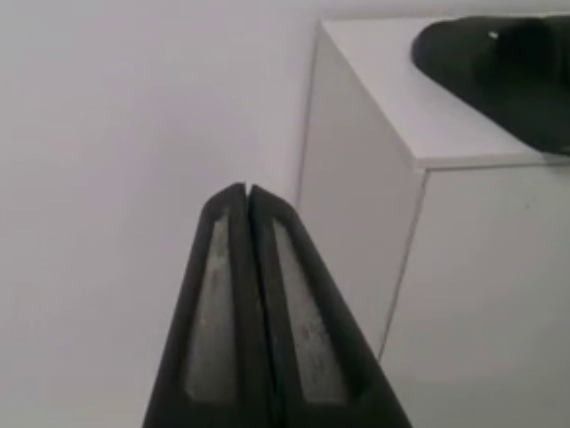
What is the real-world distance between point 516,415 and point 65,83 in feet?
1.783

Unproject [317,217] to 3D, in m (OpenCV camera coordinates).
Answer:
(0.031, 0.005, 0.681)

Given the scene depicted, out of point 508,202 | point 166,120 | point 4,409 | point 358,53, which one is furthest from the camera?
point 4,409

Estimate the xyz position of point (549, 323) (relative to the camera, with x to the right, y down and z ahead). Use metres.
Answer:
(0.213, 0.090, 0.557)

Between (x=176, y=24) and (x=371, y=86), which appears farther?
(x=176, y=24)

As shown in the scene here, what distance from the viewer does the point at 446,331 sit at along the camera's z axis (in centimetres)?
53.0

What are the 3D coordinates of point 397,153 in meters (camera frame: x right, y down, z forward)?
(0.077, -0.042, 0.468)

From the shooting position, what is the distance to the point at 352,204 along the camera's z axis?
22.56 inches

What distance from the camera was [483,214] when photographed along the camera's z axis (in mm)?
464

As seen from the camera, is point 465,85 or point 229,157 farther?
point 229,157

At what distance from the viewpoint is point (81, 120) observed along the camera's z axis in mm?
655

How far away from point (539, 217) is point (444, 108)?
102 millimetres

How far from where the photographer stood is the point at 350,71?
1.808ft

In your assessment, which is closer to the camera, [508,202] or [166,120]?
[508,202]

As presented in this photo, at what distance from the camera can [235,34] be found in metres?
0.642

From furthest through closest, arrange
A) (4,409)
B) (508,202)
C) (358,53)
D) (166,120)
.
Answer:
(4,409) > (166,120) > (358,53) > (508,202)

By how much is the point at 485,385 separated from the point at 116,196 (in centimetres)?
42.5

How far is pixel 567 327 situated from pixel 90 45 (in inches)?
19.59

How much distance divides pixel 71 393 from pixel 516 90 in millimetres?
709

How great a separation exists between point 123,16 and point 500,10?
378 millimetres

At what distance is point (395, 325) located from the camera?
51.1 cm

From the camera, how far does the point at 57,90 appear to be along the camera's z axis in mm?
632

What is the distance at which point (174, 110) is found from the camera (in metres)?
0.673
